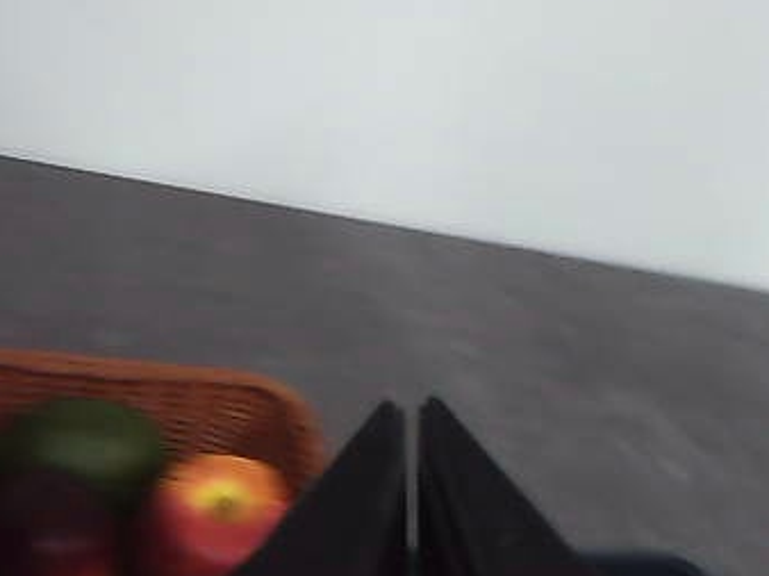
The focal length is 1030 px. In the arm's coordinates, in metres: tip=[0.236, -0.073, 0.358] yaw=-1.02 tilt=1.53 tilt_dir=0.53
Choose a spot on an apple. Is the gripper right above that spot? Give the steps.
Apple: pixel (210, 513)
Where the gripper would land: below the picture
Error right in the picture ≈ -0.004 m
Error up in the picture ≈ 0.256 m
Picture right, in the arm's axes = (cos(yaw), sin(yaw)) = (cos(-1.02), sin(-1.02)) = (0.523, -0.852)
Picture up, in the arm's axes = (-sin(yaw), cos(yaw)) = (0.852, 0.523)
Move = error right · picture right + error up · picture up = -0.004 · (0.523, -0.852) + 0.256 · (0.852, 0.523) = (0.216, 0.137) m
Target = tip + move = (0.236, -0.073) + (0.216, 0.137) = (0.452, 0.064) m
Distance to move = √(0.216² + 0.137²) = 0.256 m
Lined up (within 0.02 m)? 0.256 ≥ 0.02, so no
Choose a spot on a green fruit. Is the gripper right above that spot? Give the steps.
Green fruit: pixel (78, 435)
Where the gripper would land: below the picture
Error right in the picture ≈ -0.070 m
Error up in the picture ≈ 0.288 m
Picture right, in the arm's axes = (cos(yaw), sin(yaw)) = (cos(-1.02), sin(-1.02)) = (0.523, -0.852)
Picture up, in the arm's axes = (-sin(yaw), cos(yaw)) = (0.852, 0.523)
Move = error right · picture right + error up · picture up = -0.070 · (0.523, -0.852) + 0.288 · (0.852, 0.523) = (0.209, 0.210) m
Target = tip + move = (0.236, -0.073) + (0.209, 0.210) = (0.445, 0.137) m
Distance to move = √(0.209² + 0.210²) = 0.296 m
Lined up (within 0.02 m)? 0.296 ≥ 0.02, so no
